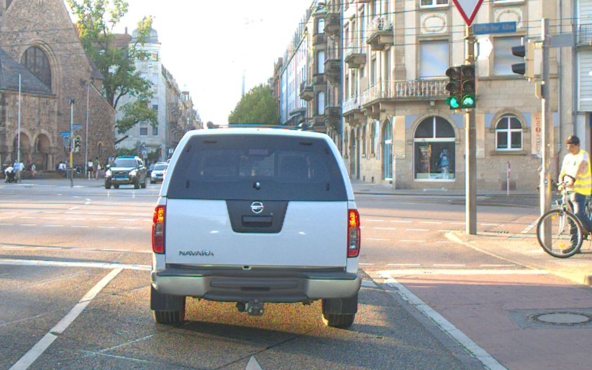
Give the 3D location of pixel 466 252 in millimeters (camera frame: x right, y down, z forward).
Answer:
(2726, 1030, 14728)

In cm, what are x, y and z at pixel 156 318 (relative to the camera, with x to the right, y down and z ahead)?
(-123, 113, 807)

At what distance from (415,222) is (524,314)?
40.2 ft

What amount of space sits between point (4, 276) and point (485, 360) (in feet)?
22.0

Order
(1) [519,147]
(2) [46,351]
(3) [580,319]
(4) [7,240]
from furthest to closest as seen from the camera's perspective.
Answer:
(1) [519,147] → (4) [7,240] → (3) [580,319] → (2) [46,351]

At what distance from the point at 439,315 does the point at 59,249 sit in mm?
7835

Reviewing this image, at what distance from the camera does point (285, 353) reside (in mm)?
7294

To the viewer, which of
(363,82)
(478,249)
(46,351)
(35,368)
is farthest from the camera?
(363,82)

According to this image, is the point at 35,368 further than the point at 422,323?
No

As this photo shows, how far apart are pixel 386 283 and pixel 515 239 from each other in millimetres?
6063

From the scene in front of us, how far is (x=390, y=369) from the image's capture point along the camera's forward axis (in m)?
6.78

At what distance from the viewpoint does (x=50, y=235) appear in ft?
58.2

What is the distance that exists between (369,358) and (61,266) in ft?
21.2

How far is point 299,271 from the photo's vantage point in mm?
7362

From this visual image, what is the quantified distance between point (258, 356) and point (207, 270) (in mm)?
762

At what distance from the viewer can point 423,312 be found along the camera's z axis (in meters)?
9.37

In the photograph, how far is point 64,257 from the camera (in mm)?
13763

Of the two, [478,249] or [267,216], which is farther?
[478,249]

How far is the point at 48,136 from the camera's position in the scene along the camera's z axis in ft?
253

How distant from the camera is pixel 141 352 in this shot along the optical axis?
7.24 metres

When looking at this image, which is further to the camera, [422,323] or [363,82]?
[363,82]

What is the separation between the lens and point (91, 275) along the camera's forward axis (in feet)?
37.7

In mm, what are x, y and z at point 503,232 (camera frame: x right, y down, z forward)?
(4129, 905, 18325)
